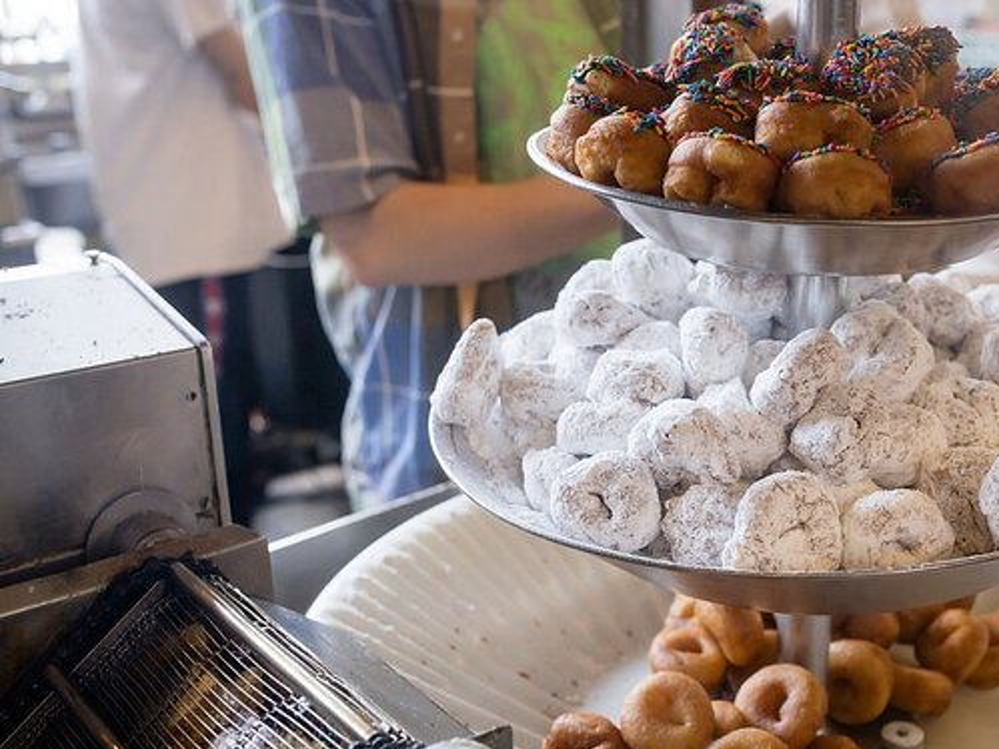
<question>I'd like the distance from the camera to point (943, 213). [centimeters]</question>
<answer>It's about 86.6 centimeters away.</answer>
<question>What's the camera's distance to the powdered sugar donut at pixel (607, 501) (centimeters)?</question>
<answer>The camera is 88.3 centimeters from the powdered sugar donut at pixel (607, 501).</answer>
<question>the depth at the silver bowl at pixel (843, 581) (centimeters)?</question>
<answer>The camera is 85.9 centimeters from the silver bowl at pixel (843, 581).</answer>
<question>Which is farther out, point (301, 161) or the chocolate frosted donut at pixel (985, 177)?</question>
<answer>Point (301, 161) is farther.</answer>
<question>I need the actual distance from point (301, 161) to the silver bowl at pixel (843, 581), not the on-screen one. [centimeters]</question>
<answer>My estimate is 60.5 centimeters.</answer>
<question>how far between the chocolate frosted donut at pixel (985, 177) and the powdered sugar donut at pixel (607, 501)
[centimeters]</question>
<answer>Approximately 21.2 centimeters.</answer>
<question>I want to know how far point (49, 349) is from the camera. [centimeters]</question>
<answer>Maybe 91.5 centimeters.</answer>
